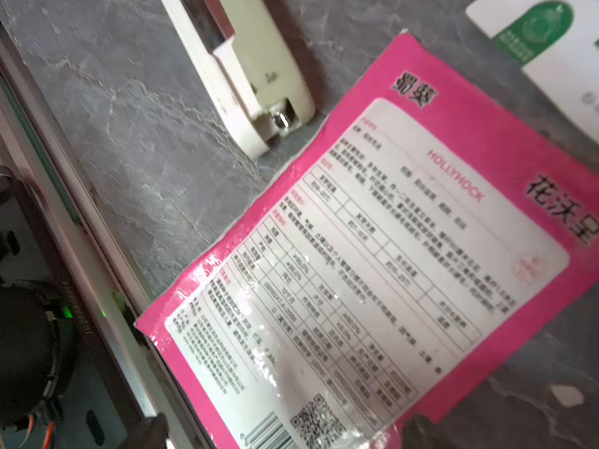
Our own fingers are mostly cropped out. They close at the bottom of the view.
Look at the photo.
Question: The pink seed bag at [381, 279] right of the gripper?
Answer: yes

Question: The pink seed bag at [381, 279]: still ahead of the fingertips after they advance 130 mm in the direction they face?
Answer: no

